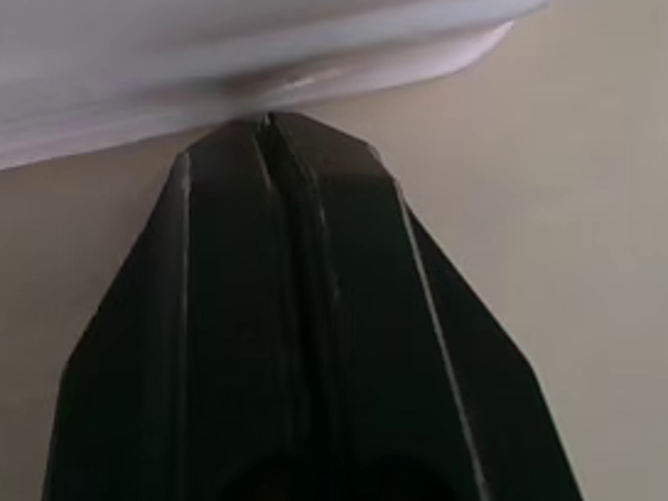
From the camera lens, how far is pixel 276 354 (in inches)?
2.43

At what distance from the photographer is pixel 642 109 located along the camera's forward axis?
110 mm

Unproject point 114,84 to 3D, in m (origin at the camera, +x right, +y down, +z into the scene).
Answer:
(-0.018, -0.013, 0.076)

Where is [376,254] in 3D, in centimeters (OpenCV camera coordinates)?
(0.3, 0.0, 6.8)

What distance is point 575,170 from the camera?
108mm

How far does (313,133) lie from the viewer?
7.1cm

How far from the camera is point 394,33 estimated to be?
83 mm

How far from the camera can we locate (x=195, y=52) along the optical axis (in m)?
0.08

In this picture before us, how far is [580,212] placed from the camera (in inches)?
4.23

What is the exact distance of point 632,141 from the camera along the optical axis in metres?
0.11

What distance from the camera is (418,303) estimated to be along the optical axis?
0.217 ft

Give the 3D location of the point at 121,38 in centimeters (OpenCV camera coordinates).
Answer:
(-1.7, -1.7, 7.5)
